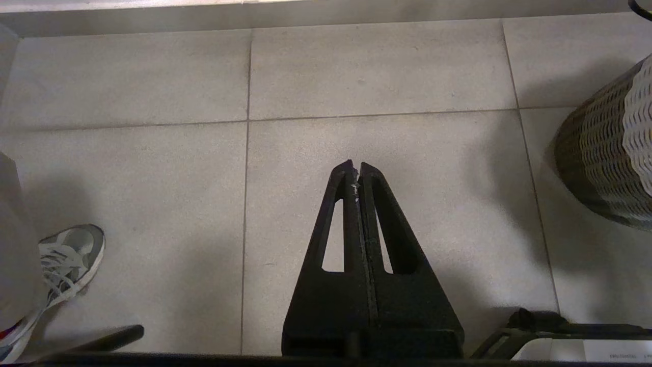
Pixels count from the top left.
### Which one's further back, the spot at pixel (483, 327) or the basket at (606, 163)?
spot at pixel (483, 327)

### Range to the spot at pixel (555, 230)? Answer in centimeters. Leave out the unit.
65.4

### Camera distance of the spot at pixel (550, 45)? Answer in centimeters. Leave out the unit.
74.7

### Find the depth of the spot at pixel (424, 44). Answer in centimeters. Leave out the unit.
75.9

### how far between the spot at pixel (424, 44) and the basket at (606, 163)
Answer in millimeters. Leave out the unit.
430

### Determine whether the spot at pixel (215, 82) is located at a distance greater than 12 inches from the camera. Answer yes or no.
Yes

